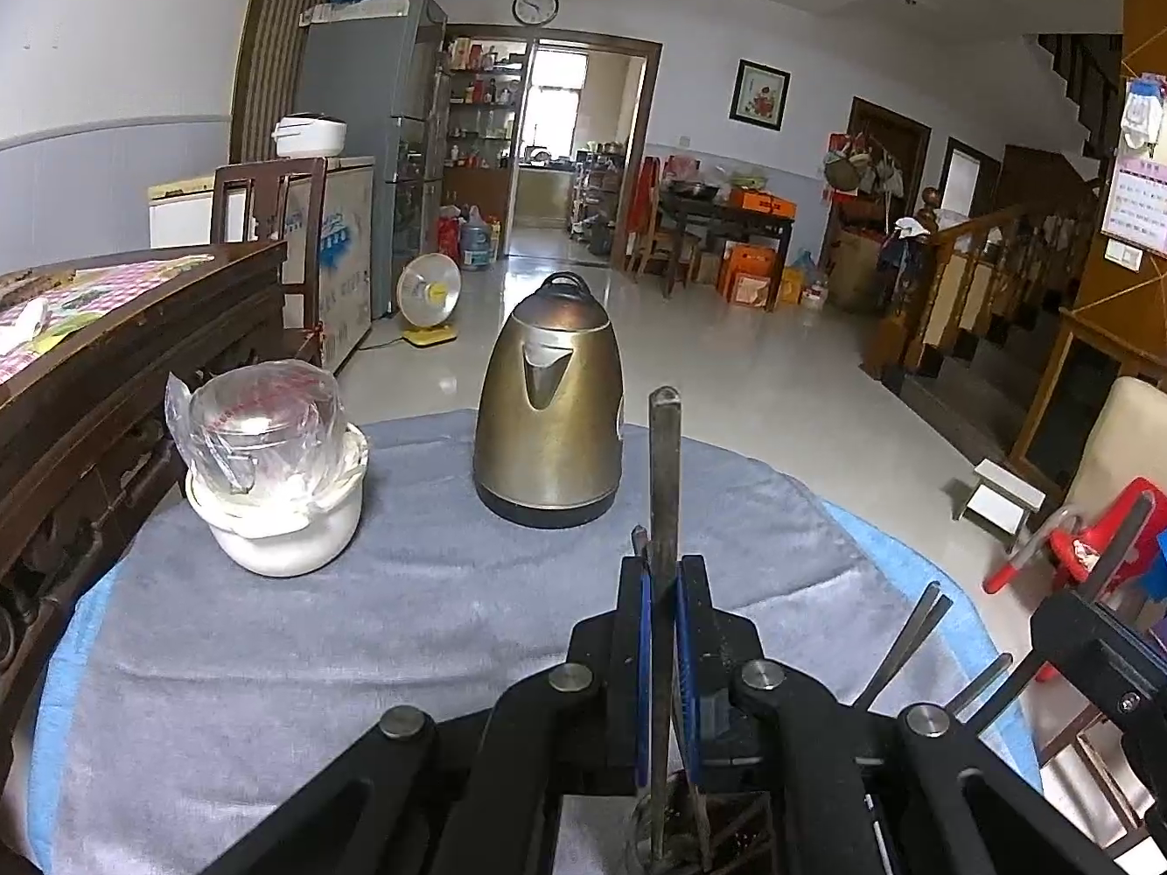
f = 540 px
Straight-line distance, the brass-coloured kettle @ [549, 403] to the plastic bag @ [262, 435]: 9.7in.
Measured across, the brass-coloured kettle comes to 5.3in.
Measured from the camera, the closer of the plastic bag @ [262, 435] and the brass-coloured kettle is the plastic bag.
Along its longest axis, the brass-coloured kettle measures 9.5in.
